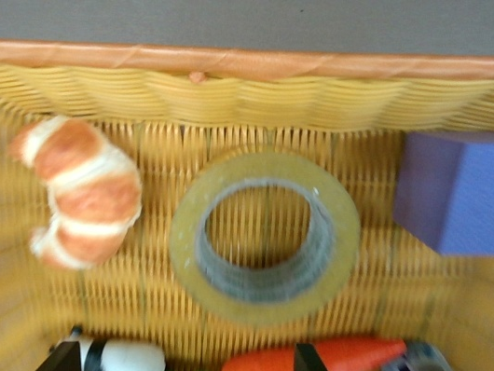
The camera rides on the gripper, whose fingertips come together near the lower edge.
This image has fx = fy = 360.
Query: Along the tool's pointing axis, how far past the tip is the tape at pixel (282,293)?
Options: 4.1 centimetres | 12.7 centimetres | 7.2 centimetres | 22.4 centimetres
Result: 7.2 centimetres
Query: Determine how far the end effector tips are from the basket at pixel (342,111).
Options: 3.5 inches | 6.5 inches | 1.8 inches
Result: 6.5 inches
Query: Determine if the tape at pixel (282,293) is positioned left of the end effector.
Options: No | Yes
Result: No
